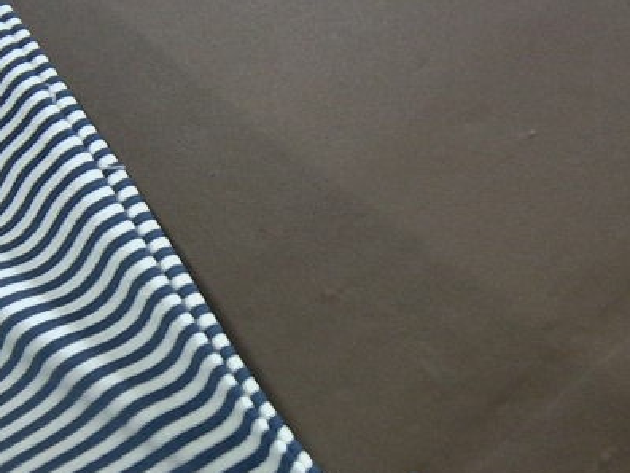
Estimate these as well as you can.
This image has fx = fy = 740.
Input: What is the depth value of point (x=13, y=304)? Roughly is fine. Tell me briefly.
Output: 0.21 m or so.
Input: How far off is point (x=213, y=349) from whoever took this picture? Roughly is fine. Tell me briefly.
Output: About 0.18 m.
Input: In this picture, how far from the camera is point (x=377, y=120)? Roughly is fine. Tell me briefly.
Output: Maybe 0.22 m.
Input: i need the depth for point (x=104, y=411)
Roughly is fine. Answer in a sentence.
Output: I'd say 0.19 m.
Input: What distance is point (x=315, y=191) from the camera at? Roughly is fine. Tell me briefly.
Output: Approximately 0.22 m.
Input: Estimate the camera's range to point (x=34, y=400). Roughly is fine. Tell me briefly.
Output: Approximately 0.20 m.
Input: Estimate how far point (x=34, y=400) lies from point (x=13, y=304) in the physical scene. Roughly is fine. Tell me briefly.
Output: approx 0.03 m
